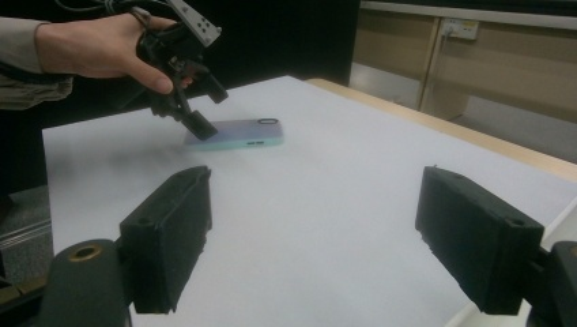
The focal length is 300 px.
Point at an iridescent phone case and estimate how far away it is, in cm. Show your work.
Location: (238, 134)
Edge pixels: (185, 138), (283, 130)
Span in the image = sqrt((283 - 185)^2 + (138 - 130)^2) = 98 px
Physical span ≈ 14.9 cm
Depth = focal length * physical span / span in the image = 300 * 14.9 / 98 = 45.6 cm
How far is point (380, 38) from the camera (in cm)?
181.3
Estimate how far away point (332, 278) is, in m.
0.239
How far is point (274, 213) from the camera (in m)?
0.308
